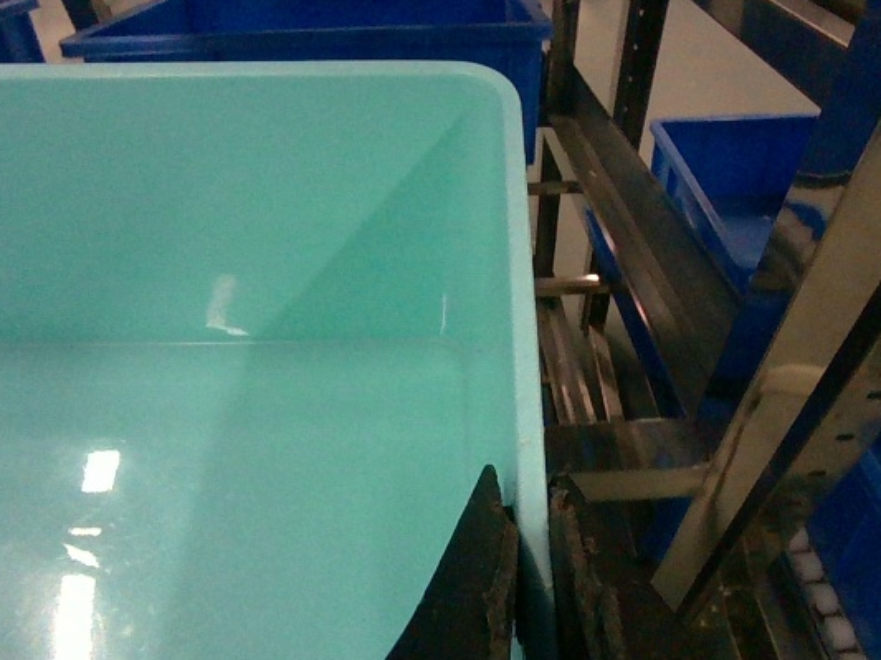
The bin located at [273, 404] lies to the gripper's left.
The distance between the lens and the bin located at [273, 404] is 205 millimeters.
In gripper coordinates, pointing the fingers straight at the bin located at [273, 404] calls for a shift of 70 millimeters left and 52 millimeters down.
